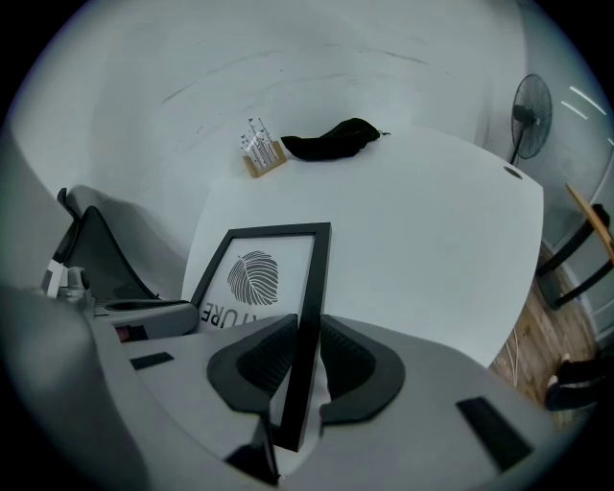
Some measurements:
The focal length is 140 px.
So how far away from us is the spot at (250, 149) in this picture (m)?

0.316 metres.

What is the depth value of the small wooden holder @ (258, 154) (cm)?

33.1 centimetres.

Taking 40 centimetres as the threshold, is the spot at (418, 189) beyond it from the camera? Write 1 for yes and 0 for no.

0

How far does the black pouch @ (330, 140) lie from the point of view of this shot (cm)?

29.6 centimetres.

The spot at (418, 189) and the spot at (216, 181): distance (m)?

0.531 metres.

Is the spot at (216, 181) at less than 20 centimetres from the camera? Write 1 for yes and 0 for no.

0

